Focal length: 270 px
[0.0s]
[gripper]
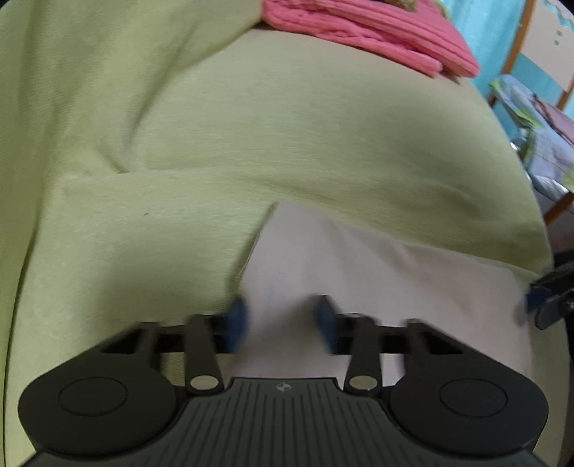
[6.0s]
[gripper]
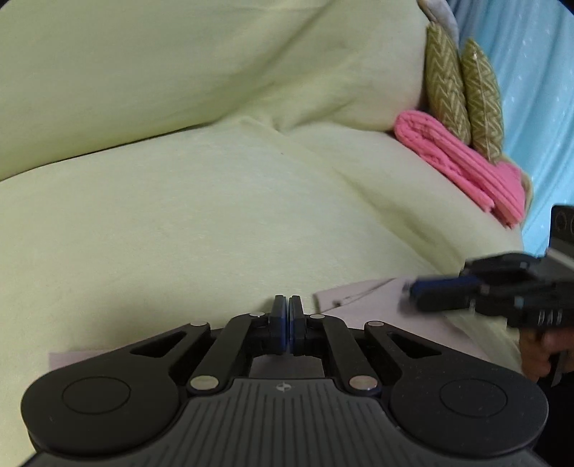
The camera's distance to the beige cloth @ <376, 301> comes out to 0.182 metres.
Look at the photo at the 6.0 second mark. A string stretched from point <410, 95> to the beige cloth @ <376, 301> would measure 0.627 metres.
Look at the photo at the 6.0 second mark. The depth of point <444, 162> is 0.557 metres.
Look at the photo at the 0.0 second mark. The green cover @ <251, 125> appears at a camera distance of 0.240 metres.
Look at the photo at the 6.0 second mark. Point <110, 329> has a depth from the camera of 0.120 metres.
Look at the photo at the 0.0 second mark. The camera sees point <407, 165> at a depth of 0.236 metres.
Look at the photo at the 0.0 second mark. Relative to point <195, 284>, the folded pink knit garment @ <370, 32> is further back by 0.176 metres.
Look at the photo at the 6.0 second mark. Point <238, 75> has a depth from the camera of 0.308 metres.
